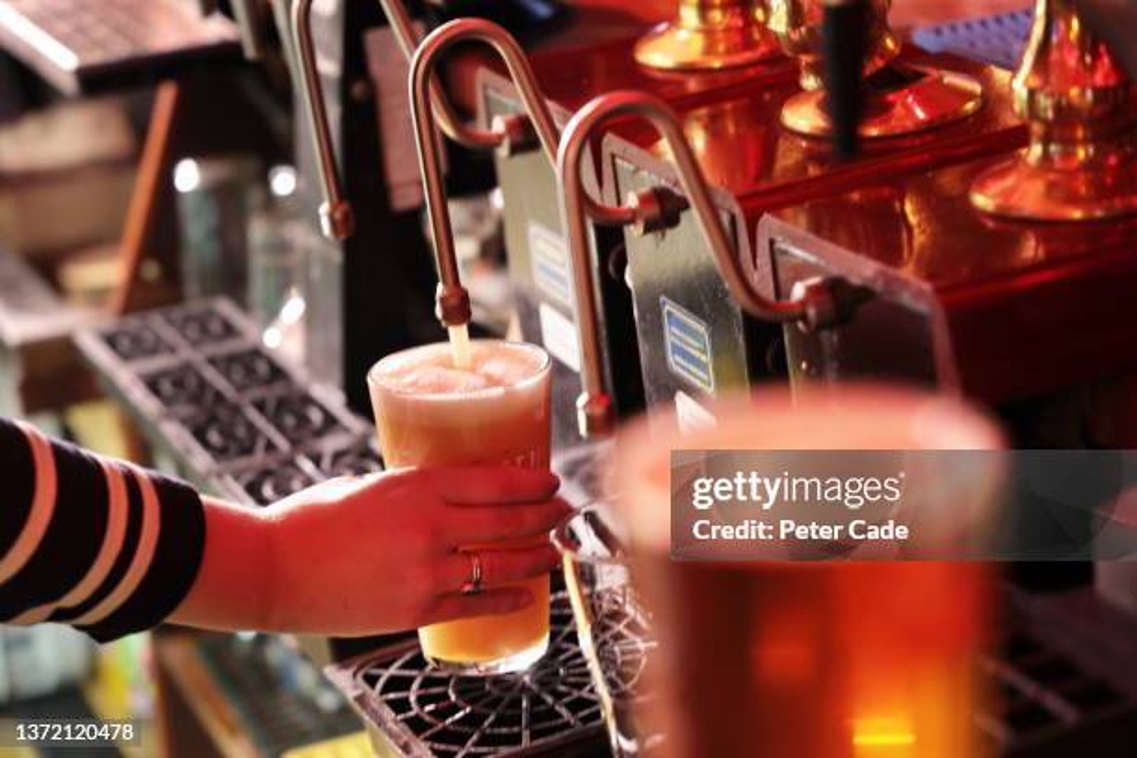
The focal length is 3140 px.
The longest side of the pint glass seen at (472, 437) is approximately 0.15 m.
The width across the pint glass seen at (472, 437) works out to 0.07 m.
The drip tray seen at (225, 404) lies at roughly 1.96 m from the camera.
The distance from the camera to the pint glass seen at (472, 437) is 1.44 m.
